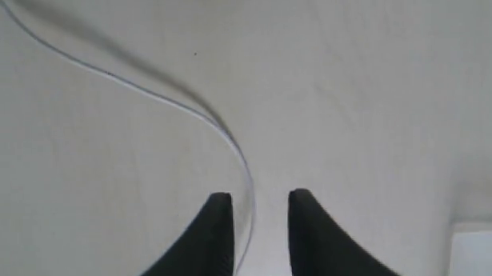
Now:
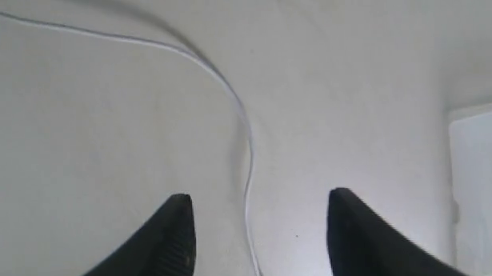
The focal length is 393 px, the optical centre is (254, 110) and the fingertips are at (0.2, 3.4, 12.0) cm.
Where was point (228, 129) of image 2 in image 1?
[236, 199]
